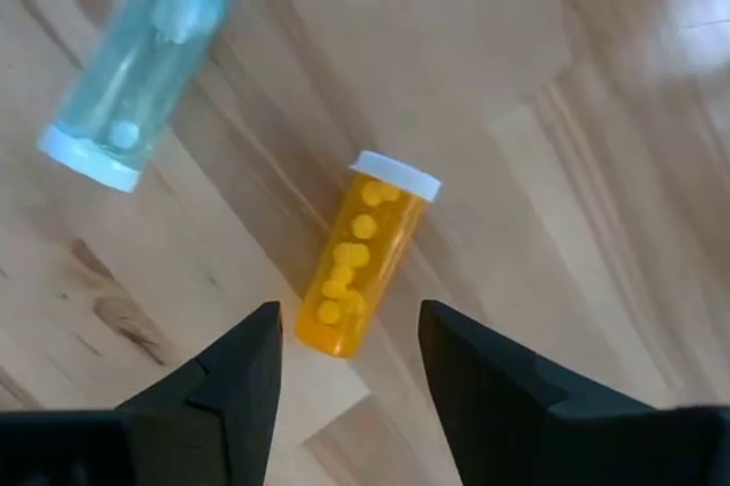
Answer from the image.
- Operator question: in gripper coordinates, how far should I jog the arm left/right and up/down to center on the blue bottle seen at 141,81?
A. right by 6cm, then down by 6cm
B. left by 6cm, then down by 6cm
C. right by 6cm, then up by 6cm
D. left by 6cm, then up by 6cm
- D
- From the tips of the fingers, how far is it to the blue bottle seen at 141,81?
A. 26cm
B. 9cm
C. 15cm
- B
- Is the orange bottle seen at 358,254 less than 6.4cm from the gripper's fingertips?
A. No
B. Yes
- B
